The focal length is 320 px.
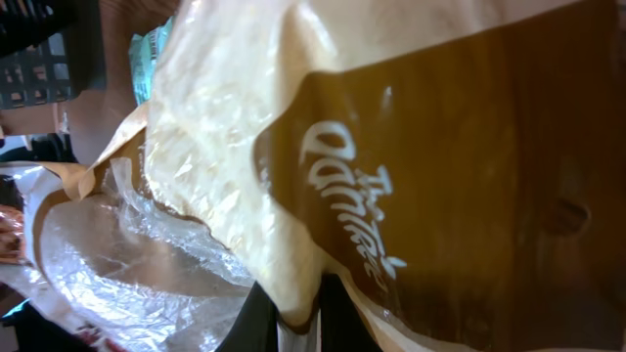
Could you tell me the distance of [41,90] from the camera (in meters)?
0.413

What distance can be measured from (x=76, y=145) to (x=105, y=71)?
381 millimetres

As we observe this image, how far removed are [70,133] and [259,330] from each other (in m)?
0.912

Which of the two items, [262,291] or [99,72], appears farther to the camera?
[99,72]

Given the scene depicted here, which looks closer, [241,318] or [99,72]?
[241,318]

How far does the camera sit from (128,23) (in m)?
0.353

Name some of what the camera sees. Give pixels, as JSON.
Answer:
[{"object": "bag", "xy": [391, 147]}]

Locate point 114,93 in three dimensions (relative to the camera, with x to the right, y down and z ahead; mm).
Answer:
(-275, -115, 442)

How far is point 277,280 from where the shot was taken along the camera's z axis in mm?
78

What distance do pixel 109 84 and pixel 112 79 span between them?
0.072ft

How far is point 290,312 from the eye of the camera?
0.078 metres

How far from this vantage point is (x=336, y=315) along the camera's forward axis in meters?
0.068

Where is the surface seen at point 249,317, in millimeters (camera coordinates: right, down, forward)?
(-13, 30, 67)

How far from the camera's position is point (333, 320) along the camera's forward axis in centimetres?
6.7

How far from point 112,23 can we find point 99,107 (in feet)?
0.600

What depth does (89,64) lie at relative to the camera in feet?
1.414

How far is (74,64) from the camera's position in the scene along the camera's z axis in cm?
41.9
